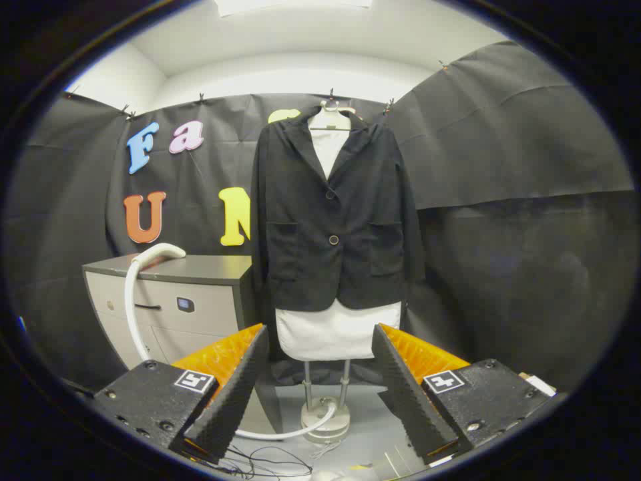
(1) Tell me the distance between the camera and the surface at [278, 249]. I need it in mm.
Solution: 500 mm from the camera.
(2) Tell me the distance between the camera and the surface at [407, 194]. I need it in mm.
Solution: 556 mm from the camera.
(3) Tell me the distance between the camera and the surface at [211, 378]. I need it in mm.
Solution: 64 mm from the camera.
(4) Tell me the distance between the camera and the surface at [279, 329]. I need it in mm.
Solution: 494 mm from the camera.
